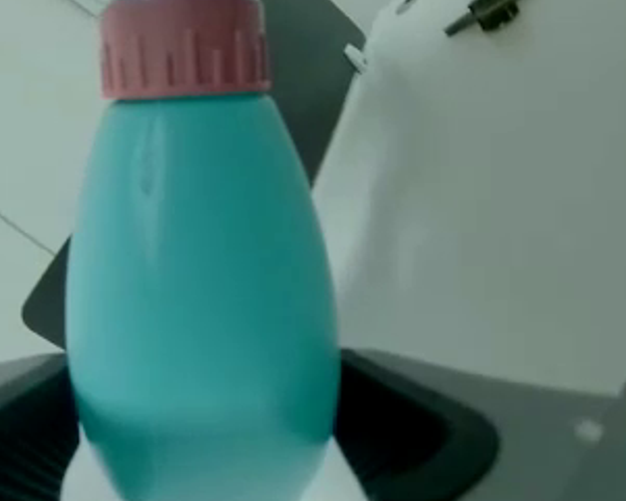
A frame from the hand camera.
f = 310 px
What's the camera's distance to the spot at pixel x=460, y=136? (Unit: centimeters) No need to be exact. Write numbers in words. thirty-three centimetres
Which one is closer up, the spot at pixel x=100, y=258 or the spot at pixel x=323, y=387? the spot at pixel x=100, y=258
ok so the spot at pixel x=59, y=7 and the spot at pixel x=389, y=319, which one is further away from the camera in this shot the spot at pixel x=59, y=7
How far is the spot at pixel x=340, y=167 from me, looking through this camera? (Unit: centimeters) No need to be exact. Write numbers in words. forty-eight centimetres
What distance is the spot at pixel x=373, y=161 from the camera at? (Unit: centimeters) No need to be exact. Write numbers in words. forty-two centimetres
